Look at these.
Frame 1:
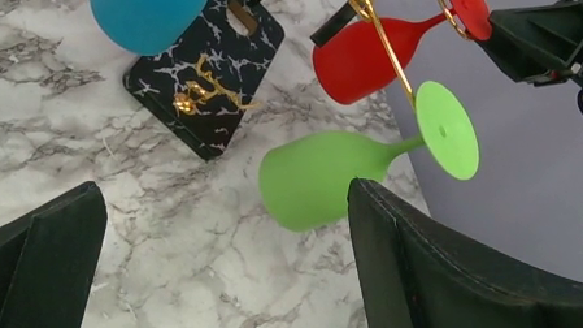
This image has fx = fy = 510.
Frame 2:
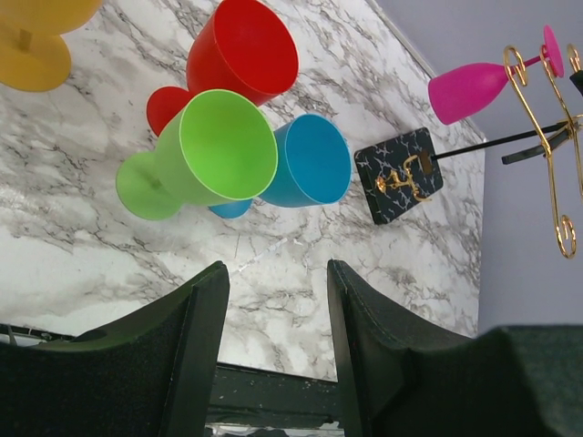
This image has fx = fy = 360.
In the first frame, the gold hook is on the left.
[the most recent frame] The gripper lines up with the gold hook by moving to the right.
